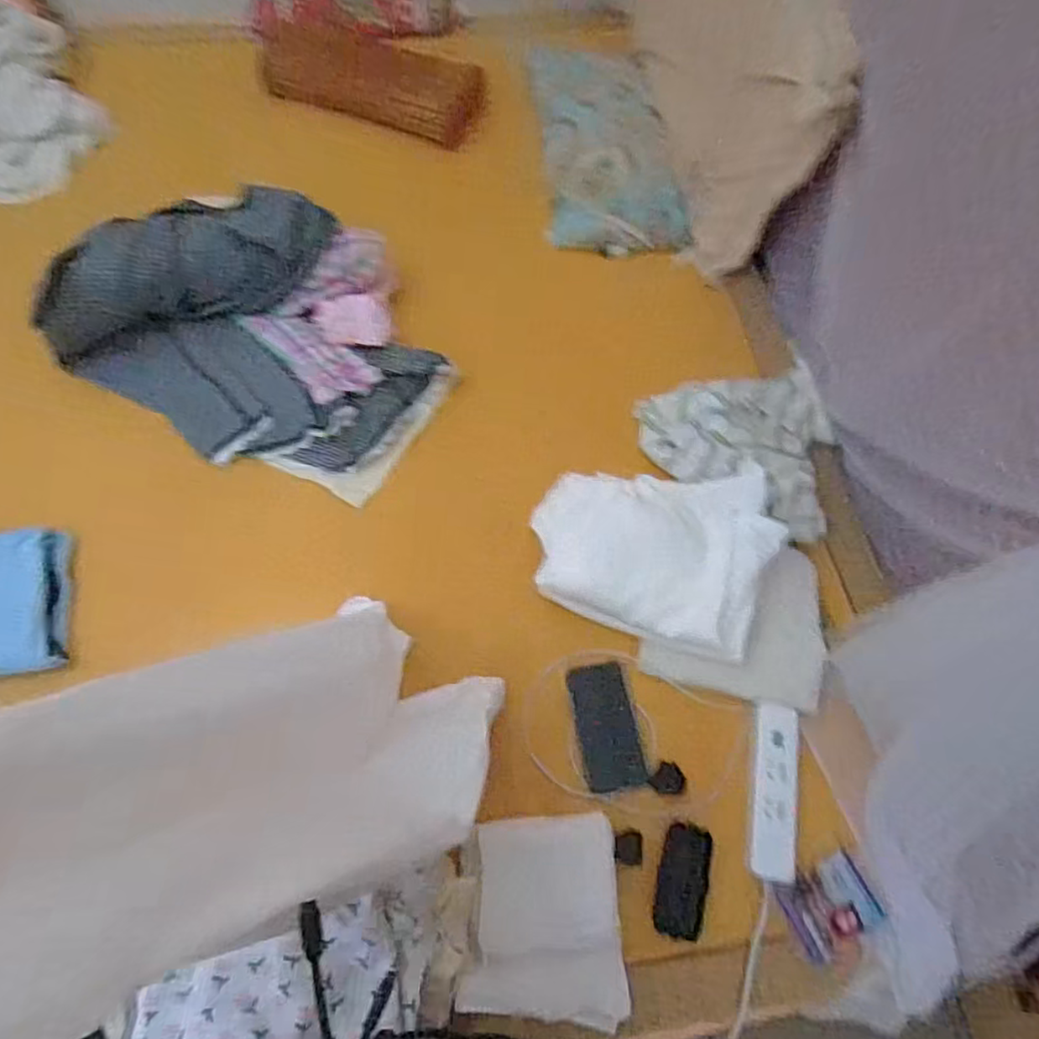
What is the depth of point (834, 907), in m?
0.704
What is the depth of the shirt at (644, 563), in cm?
84.4
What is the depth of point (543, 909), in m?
0.667
